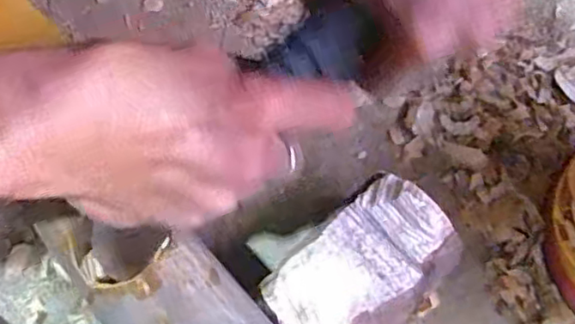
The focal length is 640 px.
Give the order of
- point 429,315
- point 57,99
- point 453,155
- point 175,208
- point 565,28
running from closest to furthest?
point 57,99 < point 175,208 < point 429,315 < point 453,155 < point 565,28

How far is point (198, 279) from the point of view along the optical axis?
305 millimetres

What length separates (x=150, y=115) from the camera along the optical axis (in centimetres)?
22.8

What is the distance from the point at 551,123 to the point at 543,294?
4.81 inches

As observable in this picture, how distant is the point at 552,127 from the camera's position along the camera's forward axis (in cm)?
43.6

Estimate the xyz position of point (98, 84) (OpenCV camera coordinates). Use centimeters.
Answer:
(-6.5, -2.7, 22.4)

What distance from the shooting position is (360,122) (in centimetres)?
44.2

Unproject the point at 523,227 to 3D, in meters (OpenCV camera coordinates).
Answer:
(0.150, 0.041, 0.400)

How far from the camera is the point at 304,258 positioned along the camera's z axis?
0.35 m

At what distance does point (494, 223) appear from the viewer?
40.7cm

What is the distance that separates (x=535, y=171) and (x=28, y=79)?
31.9 cm

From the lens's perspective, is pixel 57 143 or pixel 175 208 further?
pixel 175 208

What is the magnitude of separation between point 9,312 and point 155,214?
0.19m

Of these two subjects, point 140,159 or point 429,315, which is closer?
point 140,159

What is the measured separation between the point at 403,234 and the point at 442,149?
0.10 meters

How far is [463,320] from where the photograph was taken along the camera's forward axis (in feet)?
1.27

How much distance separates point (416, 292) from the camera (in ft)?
1.16

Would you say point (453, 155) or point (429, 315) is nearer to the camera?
point (429, 315)

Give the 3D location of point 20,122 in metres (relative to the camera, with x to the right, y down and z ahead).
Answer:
(-0.089, -0.014, 0.221)

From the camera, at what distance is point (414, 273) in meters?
0.35

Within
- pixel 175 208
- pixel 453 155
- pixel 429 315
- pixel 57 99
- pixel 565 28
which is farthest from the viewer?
pixel 565 28

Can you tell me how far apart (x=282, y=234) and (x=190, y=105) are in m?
0.20

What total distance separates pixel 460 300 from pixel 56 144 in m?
0.26
